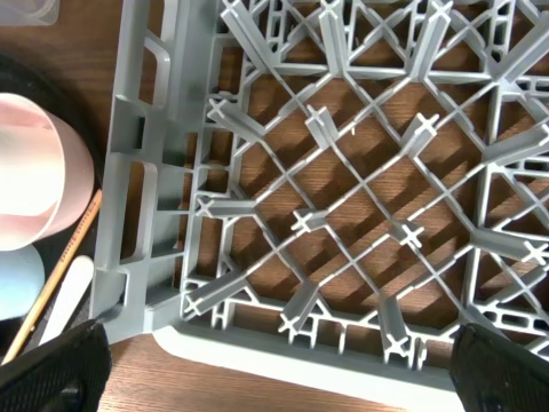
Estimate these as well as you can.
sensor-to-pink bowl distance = 0.291 meters
